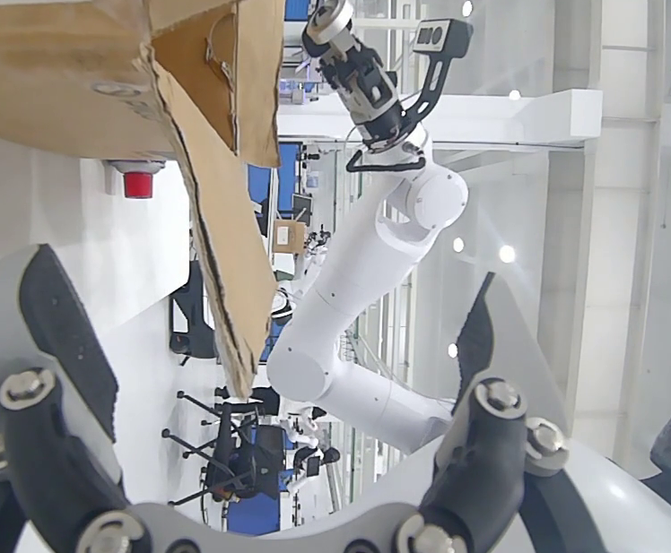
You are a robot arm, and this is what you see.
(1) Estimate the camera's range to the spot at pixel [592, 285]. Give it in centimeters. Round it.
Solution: 534 centimeters.
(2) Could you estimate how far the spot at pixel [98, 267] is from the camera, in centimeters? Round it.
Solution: 45 centimeters.
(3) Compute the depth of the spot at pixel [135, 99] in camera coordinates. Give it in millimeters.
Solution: 165 millimeters.
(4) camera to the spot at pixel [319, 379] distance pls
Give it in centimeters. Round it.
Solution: 60 centimeters.
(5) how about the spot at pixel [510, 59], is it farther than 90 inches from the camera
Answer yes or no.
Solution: Yes.
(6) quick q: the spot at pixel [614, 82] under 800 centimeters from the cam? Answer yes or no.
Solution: Yes.
